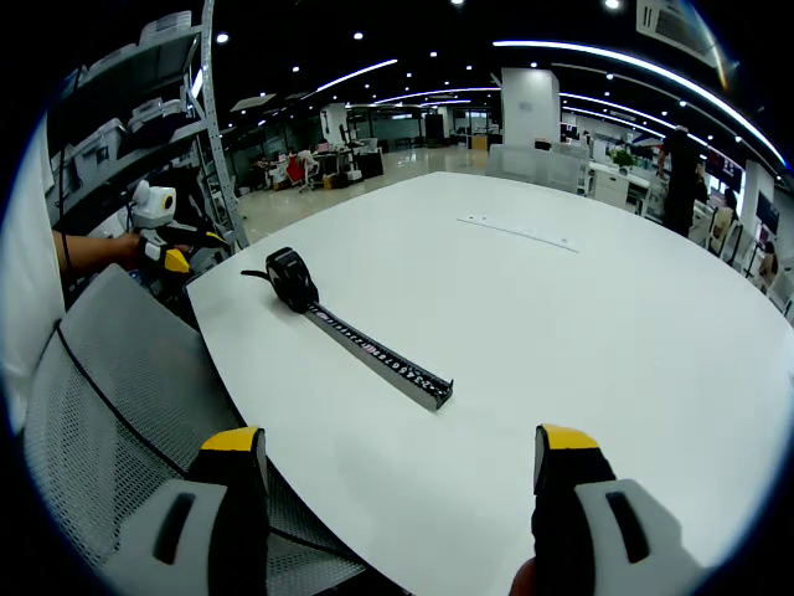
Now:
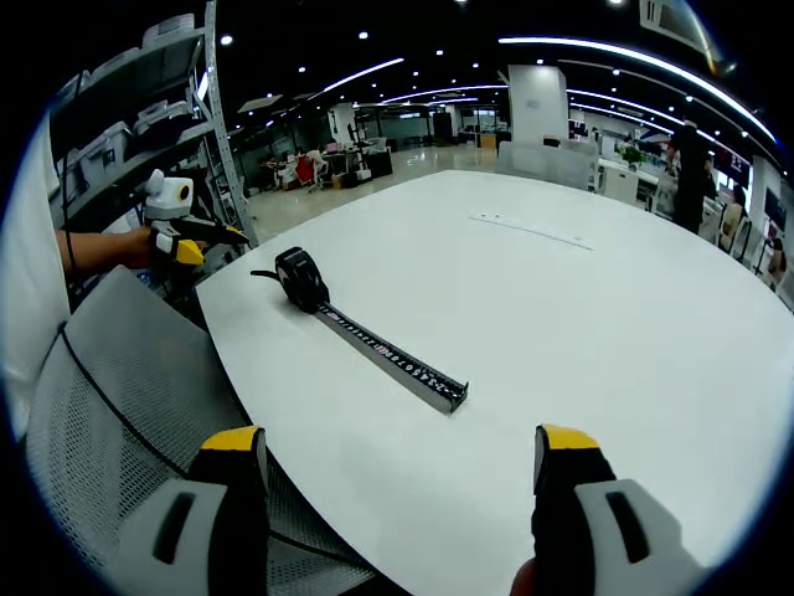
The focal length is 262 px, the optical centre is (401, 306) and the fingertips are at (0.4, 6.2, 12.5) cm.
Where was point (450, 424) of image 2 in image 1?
[439, 421]
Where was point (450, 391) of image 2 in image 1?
[436, 388]
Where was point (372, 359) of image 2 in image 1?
[362, 358]
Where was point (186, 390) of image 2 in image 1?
[179, 389]
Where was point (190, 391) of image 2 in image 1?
[182, 390]
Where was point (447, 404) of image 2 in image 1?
[433, 401]
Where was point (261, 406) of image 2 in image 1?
[252, 406]
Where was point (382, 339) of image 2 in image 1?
[369, 338]
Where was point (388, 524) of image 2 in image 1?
[386, 525]
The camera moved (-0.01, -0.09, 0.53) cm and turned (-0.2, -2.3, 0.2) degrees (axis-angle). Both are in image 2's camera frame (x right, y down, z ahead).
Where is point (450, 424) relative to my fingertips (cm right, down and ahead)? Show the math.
In image 1: (439, 421)
Lens distortion: small
Corrected for the turn = (439, 421) rotated by (0.2, 2.3, -0.2) degrees = (450, 421)
Disparity in y = 421 - 424 = -3 px, too small to triangulate
Estimated depth: about 21.2 cm
Right of the camera: about 4.4 cm
Down from the camera: about 10.3 cm
Offset = (right, down, depth) - fingertips = (4.4, 10.3, 21.2) - (0.4, 6.2, 12.5) = (4.0, 4.1, 8.7) cm
Would the fingertips close on that exact spot? no
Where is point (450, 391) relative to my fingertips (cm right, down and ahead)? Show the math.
In image 1: (436, 388)
Lens distortion: small
Corrected for the turn = (436, 388) rotated by (0.2, 2.3, -0.2) degrees = (447, 387)
Disparity in y = 387 - 391 = -4 px, too small to triangulate
Estimated depth: about 22.5 cm
Right of the camera: about 4.5 cm
Down from the camera: about 7.6 cm
Offset = (right, down, depth) - fingertips = (4.5, 7.6, 22.5) - (0.4, 6.2, 12.5) = (4.1, 1.4, 10.0) cm
Would the fingertips close on that exact spot? no
